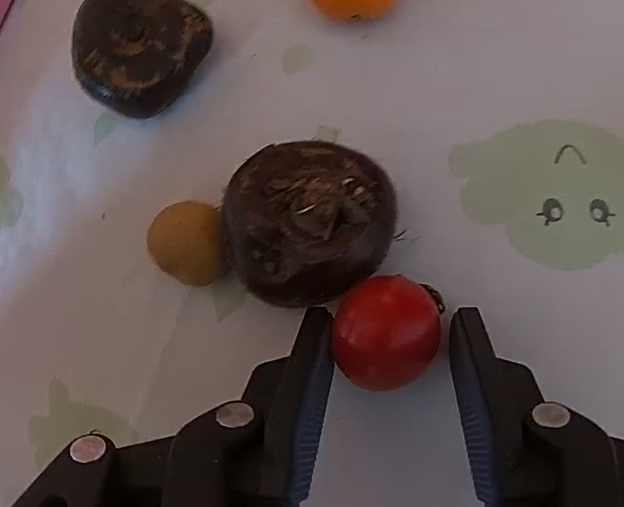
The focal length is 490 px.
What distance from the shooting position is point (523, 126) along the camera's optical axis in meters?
0.131

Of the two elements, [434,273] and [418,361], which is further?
[434,273]

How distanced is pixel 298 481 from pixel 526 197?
97mm

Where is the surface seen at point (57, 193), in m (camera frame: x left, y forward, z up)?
(0.099, 0.171, 0.020)

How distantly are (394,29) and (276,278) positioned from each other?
0.089 m

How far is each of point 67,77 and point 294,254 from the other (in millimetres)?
139

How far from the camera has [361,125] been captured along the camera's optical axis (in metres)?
0.144

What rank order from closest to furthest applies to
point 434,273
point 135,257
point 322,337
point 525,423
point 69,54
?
1. point 525,423
2. point 322,337
3. point 434,273
4. point 135,257
5. point 69,54

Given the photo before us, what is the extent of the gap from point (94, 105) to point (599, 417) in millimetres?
202

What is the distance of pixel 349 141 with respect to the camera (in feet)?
0.473

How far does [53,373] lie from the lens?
158 mm

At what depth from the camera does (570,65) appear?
0.129 meters

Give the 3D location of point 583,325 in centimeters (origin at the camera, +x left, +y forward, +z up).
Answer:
(-7.2, 11.8, -2.2)

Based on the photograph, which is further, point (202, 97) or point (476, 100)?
point (202, 97)

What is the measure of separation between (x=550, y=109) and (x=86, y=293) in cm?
16.4

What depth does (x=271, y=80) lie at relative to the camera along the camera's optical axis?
0.508 ft

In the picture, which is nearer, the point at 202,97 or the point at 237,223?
the point at 237,223

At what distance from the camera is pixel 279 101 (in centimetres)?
15.3

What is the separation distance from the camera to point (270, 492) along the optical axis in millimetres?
69

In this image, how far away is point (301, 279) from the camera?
121 millimetres

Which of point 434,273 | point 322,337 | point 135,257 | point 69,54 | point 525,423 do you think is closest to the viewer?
point 525,423

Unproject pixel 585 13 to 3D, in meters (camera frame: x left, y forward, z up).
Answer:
(-0.089, 0.130, 0.078)

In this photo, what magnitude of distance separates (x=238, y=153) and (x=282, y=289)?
0.173ft
